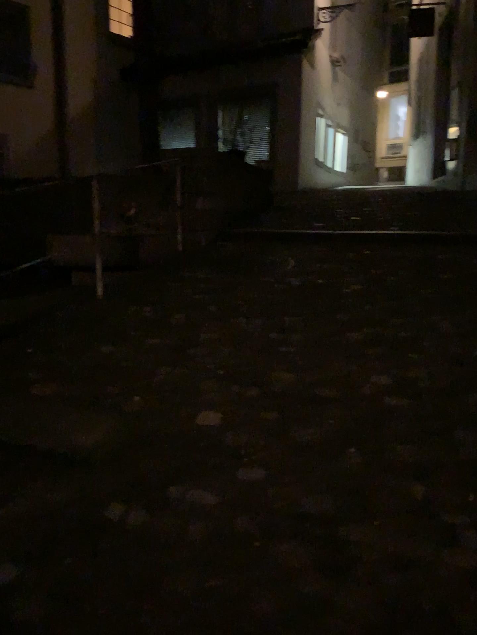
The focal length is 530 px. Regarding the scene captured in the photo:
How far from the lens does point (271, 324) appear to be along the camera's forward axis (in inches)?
116

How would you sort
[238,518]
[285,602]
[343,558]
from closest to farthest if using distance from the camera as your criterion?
[285,602]
[343,558]
[238,518]

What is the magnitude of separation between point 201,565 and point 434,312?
2.21 m

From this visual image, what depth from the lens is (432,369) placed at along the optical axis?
2.47 m

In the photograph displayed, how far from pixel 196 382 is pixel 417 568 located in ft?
4.01

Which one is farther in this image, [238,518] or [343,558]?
[238,518]

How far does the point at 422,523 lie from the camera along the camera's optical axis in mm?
1590

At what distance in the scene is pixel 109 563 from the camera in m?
1.44

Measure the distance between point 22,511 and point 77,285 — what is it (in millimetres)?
2645

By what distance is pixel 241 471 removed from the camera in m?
1.82

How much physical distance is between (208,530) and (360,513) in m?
0.47

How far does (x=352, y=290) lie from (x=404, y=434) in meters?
1.62

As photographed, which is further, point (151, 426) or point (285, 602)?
point (151, 426)

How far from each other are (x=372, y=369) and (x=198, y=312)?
1.13 meters

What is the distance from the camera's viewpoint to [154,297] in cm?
343

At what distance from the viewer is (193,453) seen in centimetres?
191

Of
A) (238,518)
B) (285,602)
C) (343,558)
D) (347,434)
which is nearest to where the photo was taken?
(285,602)

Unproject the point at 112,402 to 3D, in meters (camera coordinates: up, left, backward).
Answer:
(-0.39, 0.53, -2.23)

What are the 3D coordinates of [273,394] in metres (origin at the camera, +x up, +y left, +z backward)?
(-0.36, -0.15, -2.27)

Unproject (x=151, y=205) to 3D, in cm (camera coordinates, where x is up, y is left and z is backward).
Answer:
(98, 81, -495)

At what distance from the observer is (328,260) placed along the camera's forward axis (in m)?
4.17

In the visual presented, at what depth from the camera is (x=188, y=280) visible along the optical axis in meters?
3.78

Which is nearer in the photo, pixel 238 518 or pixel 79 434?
pixel 238 518
